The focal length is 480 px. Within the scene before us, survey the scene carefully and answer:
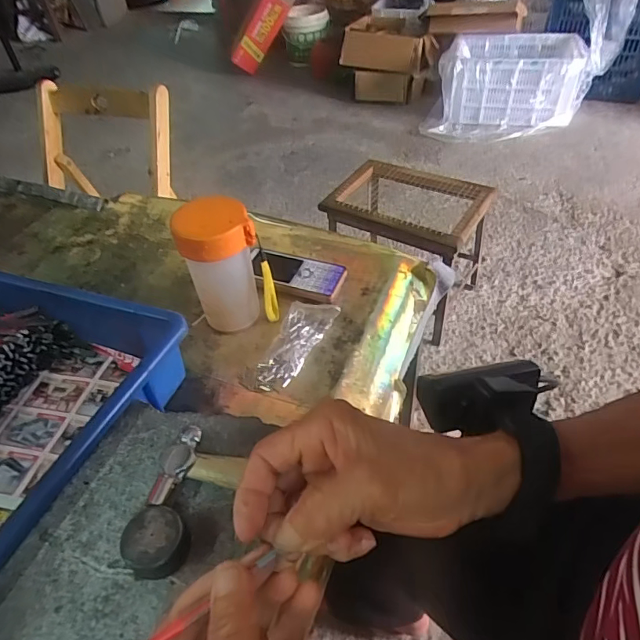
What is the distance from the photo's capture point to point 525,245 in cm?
146.1

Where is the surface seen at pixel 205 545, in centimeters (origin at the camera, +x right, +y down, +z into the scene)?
(-7.4, 14.4, 30.5)

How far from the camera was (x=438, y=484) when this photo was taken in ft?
0.69

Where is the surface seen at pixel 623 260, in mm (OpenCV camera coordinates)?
(871, -170, 1368)

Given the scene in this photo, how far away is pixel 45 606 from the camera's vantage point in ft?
0.93

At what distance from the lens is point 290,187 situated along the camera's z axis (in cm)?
176.2

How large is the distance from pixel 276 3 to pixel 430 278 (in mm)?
2323

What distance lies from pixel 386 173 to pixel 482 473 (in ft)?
3.57

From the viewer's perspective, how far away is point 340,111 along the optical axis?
90.73 inches

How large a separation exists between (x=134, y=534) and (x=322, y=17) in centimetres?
283.8

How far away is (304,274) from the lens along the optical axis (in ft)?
1.80

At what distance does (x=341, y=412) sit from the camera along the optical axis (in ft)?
0.77

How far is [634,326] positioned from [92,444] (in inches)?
49.99

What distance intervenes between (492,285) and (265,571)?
1.25 meters

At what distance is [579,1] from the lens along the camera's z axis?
6.529 feet

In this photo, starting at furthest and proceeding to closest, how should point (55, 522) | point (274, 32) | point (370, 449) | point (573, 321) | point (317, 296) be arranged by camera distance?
point (274, 32) → point (573, 321) → point (317, 296) → point (55, 522) → point (370, 449)

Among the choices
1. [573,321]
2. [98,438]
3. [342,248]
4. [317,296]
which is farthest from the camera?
[573,321]

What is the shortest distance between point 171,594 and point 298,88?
8.554ft

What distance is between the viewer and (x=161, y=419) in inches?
14.76

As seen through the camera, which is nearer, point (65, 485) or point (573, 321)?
point (65, 485)

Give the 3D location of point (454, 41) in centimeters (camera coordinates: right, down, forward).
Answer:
(58.2, -120.7, 206.2)

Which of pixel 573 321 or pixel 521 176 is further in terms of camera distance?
pixel 521 176

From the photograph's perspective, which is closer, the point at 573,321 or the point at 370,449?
the point at 370,449
